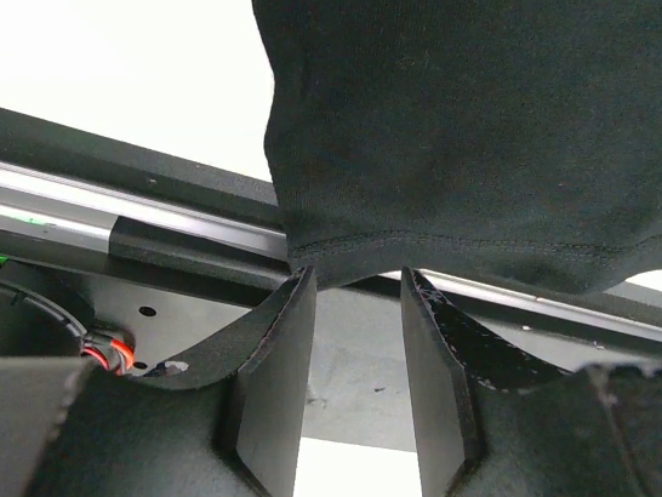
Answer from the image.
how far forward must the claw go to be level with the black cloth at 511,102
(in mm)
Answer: about 23 mm
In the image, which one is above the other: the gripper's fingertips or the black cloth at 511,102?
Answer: the black cloth at 511,102
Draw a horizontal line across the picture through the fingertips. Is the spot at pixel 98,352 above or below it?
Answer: below
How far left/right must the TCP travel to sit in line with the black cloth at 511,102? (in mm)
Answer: right 41 mm
